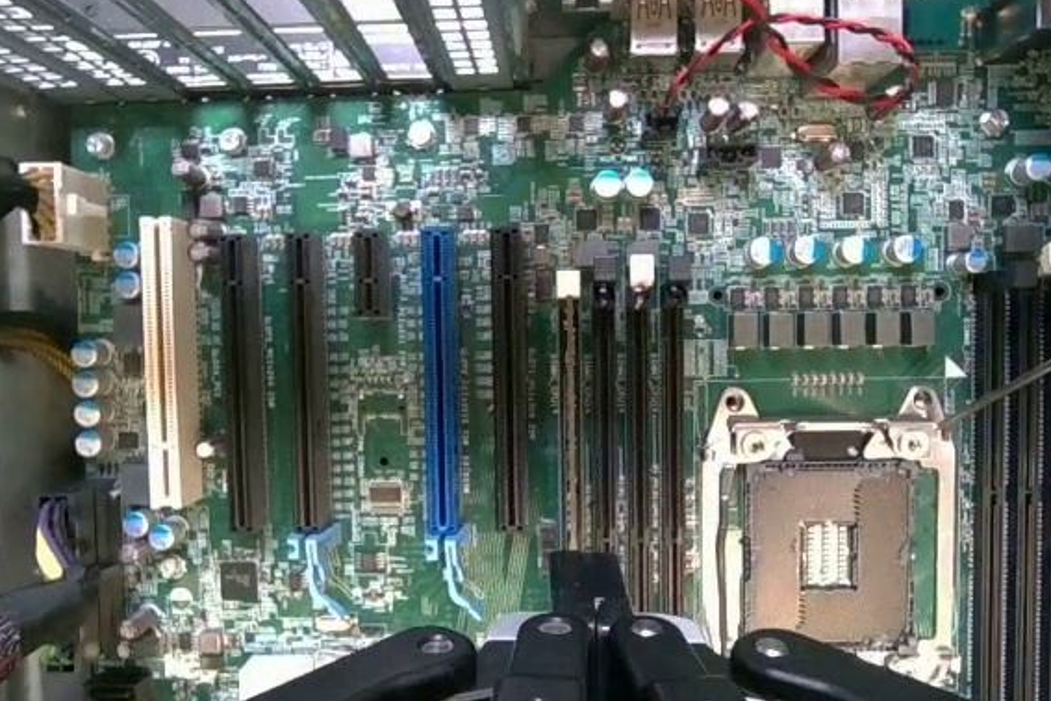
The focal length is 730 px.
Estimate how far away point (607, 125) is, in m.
0.219
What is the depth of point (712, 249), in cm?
21.9
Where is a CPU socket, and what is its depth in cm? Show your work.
Position in the image: (825, 529)
Edges: (703, 531), (955, 531)
Span in pixels = 955 - 703 = 252 px
Physical span ≈ 7.6 cm
Depth = focal length · physical span / span in pixels = 730 · 7.6 / 252 = 22.0 cm
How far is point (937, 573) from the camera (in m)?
0.220
